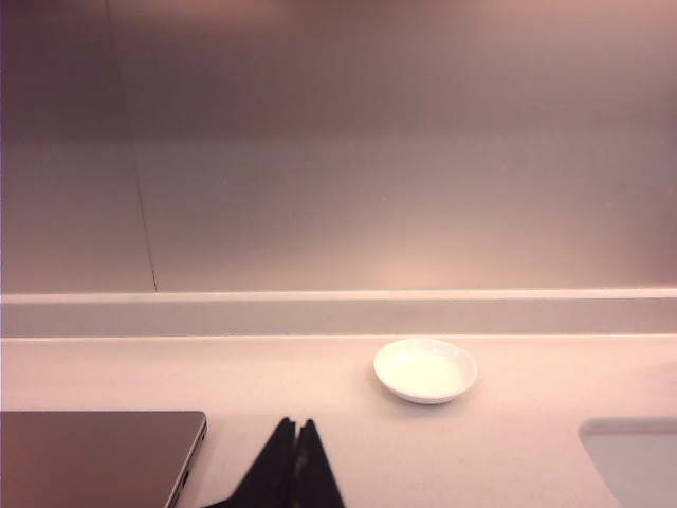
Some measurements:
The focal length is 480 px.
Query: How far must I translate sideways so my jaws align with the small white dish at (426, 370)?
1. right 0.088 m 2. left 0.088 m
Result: 1
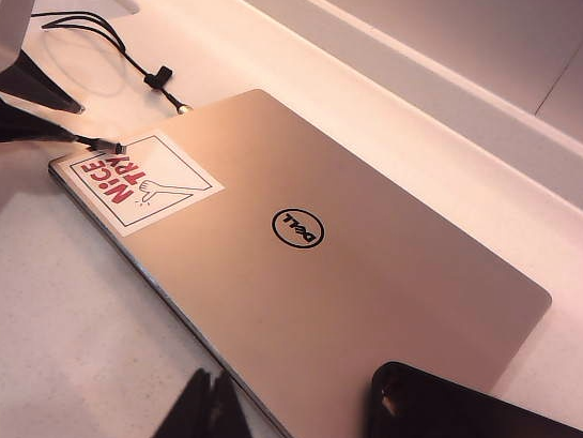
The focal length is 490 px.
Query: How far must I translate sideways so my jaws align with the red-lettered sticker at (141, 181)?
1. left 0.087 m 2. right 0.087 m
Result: 1
